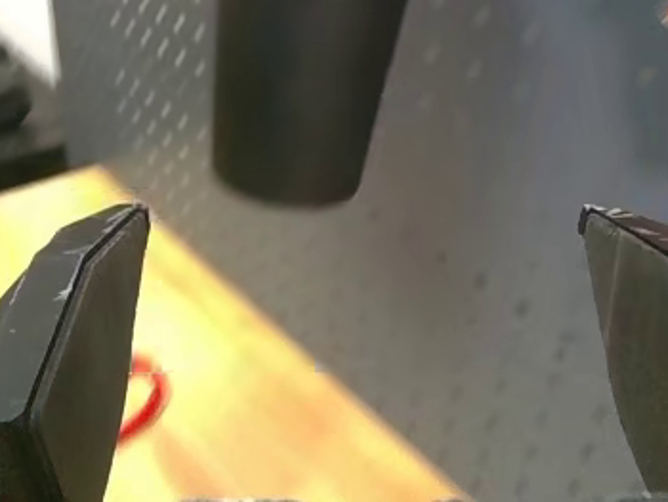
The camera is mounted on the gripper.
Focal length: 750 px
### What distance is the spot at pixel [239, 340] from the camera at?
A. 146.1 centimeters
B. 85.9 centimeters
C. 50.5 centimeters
C.

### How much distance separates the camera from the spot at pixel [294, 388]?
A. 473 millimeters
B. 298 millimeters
A.

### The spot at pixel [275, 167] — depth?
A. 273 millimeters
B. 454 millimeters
A.

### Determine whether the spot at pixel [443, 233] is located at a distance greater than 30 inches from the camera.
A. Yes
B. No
B.

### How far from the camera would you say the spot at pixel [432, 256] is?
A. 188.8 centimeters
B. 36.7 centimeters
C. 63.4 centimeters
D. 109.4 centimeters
B.

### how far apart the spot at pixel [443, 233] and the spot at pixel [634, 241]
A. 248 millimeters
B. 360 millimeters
A.

